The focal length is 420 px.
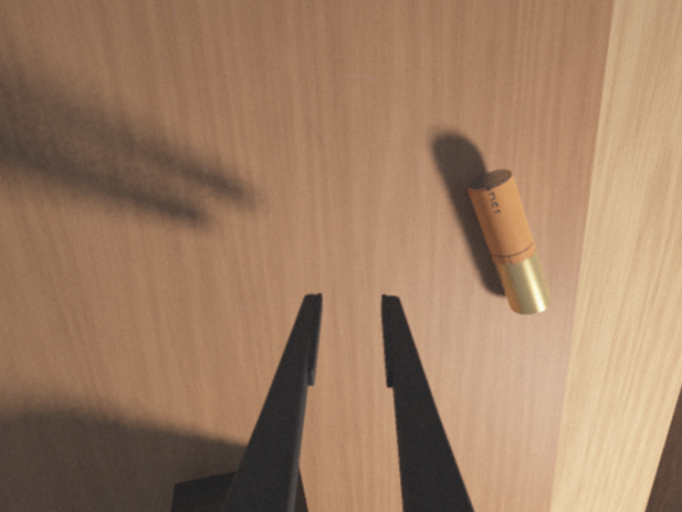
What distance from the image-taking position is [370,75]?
0.158m

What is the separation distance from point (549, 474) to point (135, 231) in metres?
0.261

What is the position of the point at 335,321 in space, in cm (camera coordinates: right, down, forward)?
(-0.2, 2.9, 18.4)

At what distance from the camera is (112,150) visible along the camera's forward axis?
14.4 cm

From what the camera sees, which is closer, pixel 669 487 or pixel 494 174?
pixel 494 174

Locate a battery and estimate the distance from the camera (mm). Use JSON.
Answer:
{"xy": [510, 241], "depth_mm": 174}

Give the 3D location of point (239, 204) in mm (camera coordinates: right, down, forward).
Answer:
(-39, -20, 160)

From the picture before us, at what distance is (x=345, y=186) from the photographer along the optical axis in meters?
0.168

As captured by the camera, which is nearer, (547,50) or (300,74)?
(300,74)

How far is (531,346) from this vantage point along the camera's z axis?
0.712 ft

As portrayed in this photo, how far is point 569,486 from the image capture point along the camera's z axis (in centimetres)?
25.9

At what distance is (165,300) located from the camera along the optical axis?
163mm

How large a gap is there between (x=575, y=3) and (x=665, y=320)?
17.8 centimetres

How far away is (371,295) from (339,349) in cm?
2.9

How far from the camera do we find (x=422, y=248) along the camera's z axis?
185 millimetres

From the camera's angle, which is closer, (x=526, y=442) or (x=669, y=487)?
(x=526, y=442)

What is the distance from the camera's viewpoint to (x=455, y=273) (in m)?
0.193

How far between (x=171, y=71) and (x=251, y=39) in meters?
0.029
